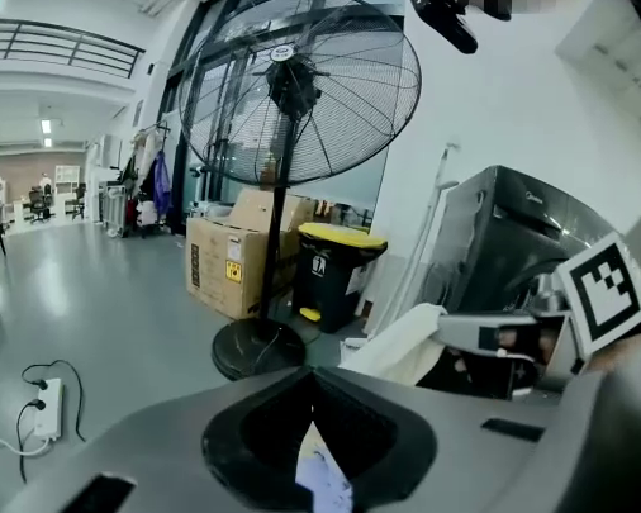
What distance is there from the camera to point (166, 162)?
2.027m

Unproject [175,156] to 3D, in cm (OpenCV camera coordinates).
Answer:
(-191.9, -139.6, 204.4)

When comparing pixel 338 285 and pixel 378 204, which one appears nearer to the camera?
pixel 338 285

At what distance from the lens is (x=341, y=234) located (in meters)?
0.879

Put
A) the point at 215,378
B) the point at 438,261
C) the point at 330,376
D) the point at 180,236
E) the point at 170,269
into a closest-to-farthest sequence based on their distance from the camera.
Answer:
1. the point at 330,376
2. the point at 215,378
3. the point at 438,261
4. the point at 170,269
5. the point at 180,236

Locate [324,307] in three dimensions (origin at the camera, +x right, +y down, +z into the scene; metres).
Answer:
(0.025, 0.275, 1.015)

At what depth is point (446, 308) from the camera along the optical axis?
1.541 ft

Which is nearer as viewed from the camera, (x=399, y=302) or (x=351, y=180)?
(x=399, y=302)

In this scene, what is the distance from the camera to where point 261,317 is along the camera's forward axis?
73.0 centimetres

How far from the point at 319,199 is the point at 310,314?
1.001 m

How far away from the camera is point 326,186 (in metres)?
1.589

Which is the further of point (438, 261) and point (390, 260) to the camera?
point (390, 260)

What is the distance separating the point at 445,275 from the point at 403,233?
58.1cm

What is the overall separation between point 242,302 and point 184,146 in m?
2.539

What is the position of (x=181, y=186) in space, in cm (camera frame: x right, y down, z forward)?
(-187.1, -99.0, 218.9)

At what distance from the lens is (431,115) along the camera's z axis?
0.939 metres

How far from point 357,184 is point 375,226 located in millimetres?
520

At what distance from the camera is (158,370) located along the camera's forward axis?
0.498 meters

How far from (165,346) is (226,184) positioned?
72.76 inches

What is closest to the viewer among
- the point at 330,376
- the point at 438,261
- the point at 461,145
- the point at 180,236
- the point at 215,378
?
the point at 330,376

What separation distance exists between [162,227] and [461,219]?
3144 mm

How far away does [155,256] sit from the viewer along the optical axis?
147.3 centimetres

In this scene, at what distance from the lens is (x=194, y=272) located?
97.2 cm
